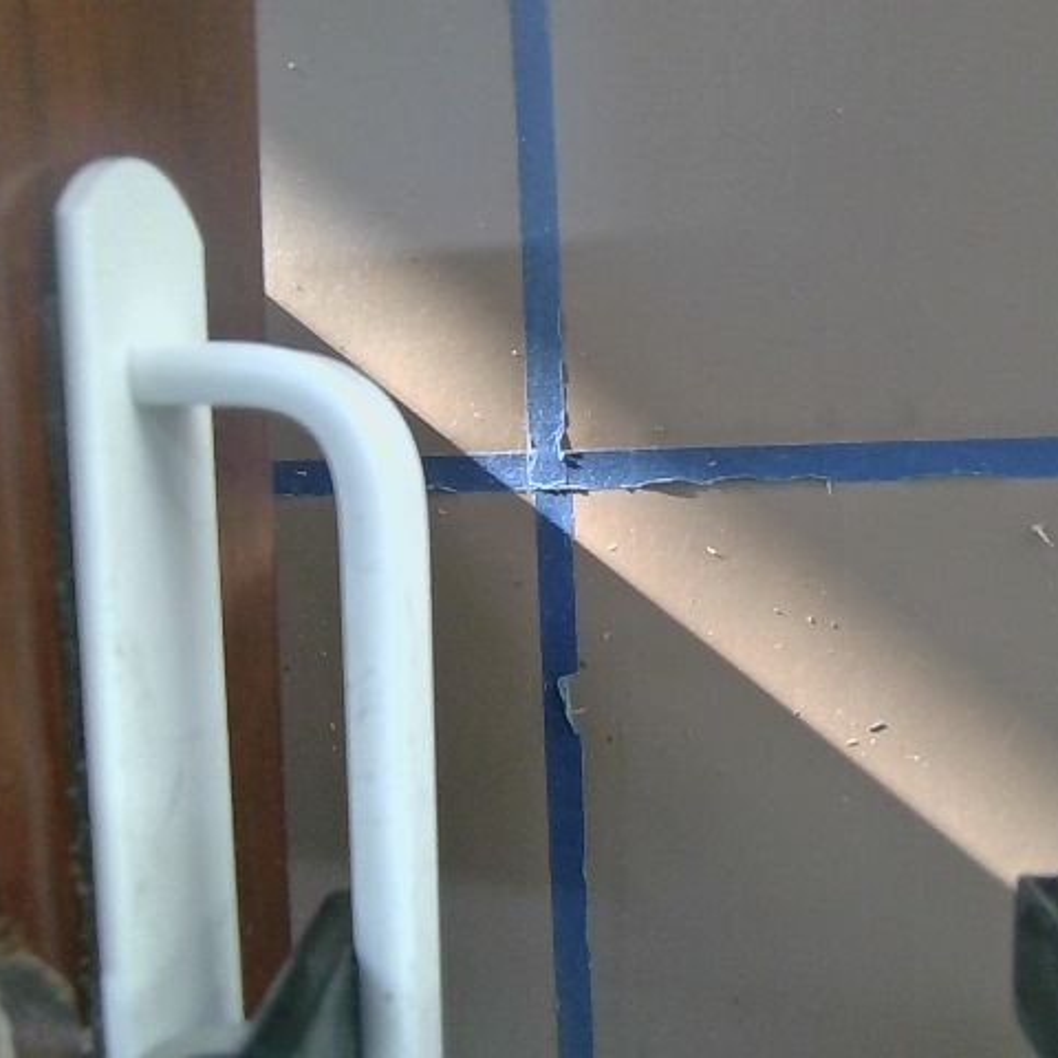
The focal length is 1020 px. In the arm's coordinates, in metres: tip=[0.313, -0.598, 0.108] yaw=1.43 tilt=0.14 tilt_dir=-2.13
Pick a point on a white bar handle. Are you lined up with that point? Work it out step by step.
White bar handle: at (386, 660)
Going straight down, the gripper lands at: (723, 735)
Gap right in the picture: about -0.032 m
Gap up in the picture: about 0.046 m
Picture right, in the arm's axes = (cos(yaw), sin(yaw)) = (cos(1.43), sin(1.43)) = (0.140, 0.990)
Picture up, in the arm's axes = (-sin(yaw), cos(yaw)) = (-0.990, 0.140)
Move = gap right * picture right + gap up * picture up = -0.032 * (0.140, 0.990) + 0.046 * (-0.990, 0.140) = (-0.050, -0.025) m
Target = tip + move = (0.313, -0.598) + (-0.050, -0.025) = (0.263, -0.623) m
Distance to move = sqrt((-0.050)^2 + (-0.025)^2) = 0.056 m
Lined up (within 0.02 m)? 0.056 >= 0.02, so no
